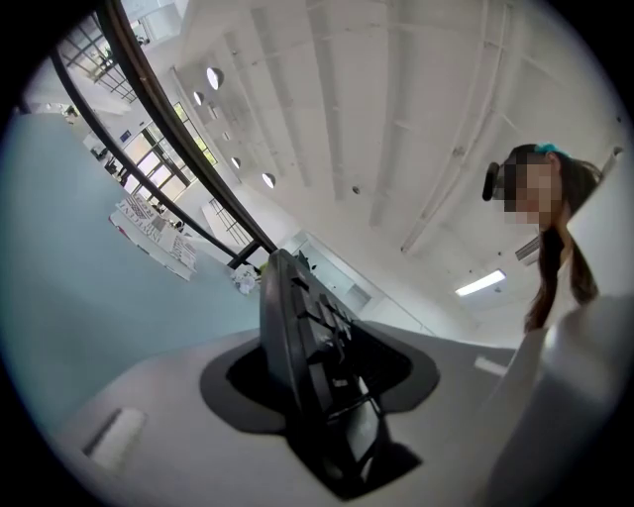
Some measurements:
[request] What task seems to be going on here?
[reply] It isn't clear, but the camera is close to a keyboard, so it may be about to be handled or moved.
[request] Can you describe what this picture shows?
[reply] A tilted fisheye view shows a black keyboard on a pale surface in a bright room with a white ceiling, while a person with long dark hair and a blurred face appears at the right.
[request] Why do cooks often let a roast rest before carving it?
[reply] Resting helps the meat hold on to its juices, so less runs out when it is cut.
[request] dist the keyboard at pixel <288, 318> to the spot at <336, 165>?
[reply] roughly 4.18 m
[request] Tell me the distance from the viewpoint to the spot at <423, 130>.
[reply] roughly 1.60 m
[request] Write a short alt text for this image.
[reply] Fisheye close-up of a black keyboard on a light surface, with a person at the right and a white ceiling above.
